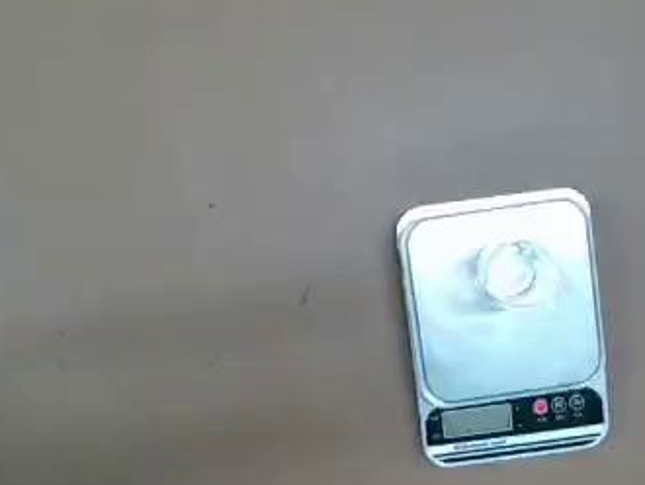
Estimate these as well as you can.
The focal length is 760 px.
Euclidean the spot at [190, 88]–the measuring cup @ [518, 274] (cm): 28.3
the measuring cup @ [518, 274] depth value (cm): 55.0
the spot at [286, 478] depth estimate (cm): 59.8
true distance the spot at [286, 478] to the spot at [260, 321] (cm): 12.8
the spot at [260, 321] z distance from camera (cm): 59.6
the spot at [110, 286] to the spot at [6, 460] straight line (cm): 16.5
